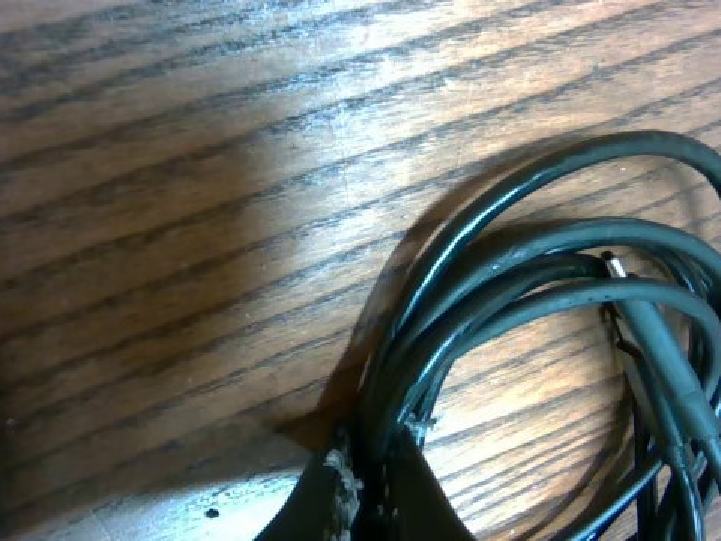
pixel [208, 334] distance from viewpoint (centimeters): 8.3
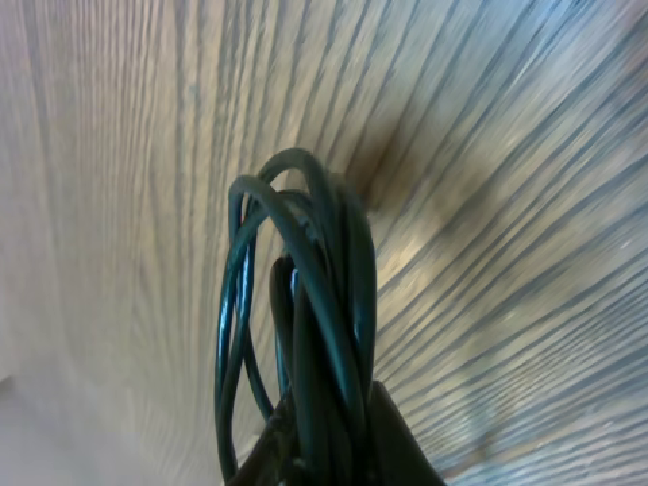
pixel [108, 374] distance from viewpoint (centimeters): 41.9
